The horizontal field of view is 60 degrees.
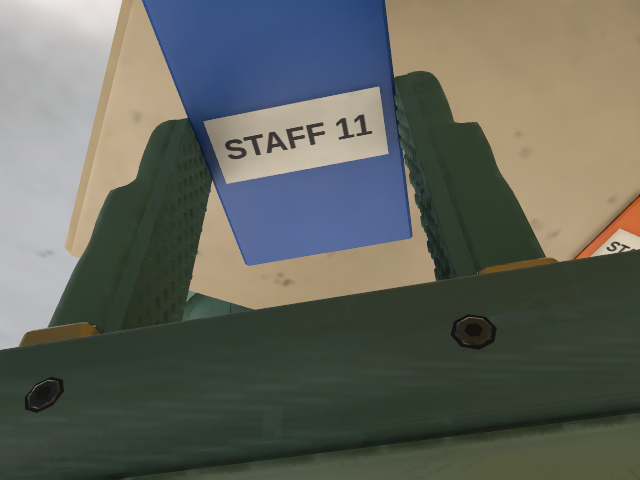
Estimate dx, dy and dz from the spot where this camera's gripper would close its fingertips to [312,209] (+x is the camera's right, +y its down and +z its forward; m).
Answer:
(0.004, 0.021, 0.014)

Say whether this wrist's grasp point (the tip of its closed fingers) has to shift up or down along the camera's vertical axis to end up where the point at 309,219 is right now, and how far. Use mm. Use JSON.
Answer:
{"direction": "down", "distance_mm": 24}

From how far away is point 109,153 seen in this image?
9.17 inches

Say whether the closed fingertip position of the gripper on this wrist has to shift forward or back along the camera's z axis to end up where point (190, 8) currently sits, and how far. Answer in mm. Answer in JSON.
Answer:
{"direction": "back", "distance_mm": 24}

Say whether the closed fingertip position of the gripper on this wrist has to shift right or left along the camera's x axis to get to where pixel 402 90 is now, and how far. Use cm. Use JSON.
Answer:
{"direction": "right", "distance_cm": 2.6}

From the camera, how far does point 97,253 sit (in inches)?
4.20

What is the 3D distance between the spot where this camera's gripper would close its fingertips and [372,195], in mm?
29

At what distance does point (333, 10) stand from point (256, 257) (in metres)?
0.08

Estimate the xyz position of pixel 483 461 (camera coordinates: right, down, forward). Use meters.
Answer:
(0.014, 0.020, 0.049)

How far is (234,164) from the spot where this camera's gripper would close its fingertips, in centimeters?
2.0

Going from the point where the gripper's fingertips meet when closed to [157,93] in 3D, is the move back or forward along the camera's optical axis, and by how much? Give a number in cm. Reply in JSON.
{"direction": "forward", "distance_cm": 6.6}

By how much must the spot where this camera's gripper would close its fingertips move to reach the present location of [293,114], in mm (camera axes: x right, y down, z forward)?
(-1, -2, -7)

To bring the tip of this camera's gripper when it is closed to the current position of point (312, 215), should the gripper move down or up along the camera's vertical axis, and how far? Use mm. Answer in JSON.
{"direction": "down", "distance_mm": 23}

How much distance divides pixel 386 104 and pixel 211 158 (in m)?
0.05

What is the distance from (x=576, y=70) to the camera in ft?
0.70

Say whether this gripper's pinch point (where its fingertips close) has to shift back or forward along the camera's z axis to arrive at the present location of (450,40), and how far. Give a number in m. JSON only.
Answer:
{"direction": "forward", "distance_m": 0.056}

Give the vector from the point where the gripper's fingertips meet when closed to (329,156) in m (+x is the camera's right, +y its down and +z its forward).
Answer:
(0.009, 0.007, 0.001)

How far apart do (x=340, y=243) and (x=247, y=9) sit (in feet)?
0.24

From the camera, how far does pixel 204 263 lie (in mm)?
275

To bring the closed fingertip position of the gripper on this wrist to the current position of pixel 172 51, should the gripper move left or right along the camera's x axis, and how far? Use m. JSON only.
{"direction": "left", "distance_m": 0.029}
